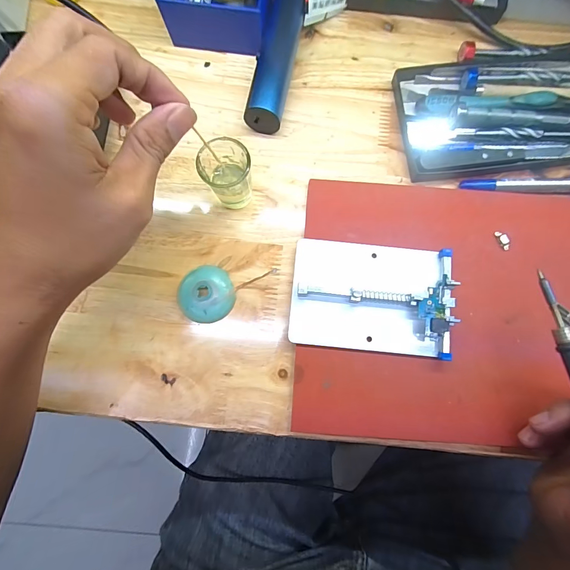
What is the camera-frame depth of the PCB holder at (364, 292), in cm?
24.5
